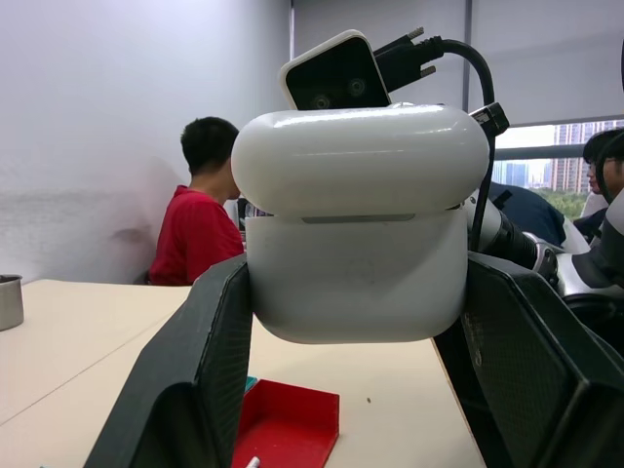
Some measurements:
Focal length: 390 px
What distance separates the spot at [390, 315] from the white case at [356, 283]? 1cm.
Does the white case at [356, 283] sit beyond the 6cm mark from the camera? Yes.
From the spot at [430, 136], how far is the spot at [325, 286]? 4cm.
Estimate the distance that separates the spot at [590, 289] and the spot at [260, 202]. 34cm.
What depth would a depth sensor at the camera report for the spot at [325, 286]? 9cm.
Give me the range from the camera to the spot at [381, 175]. 8cm.
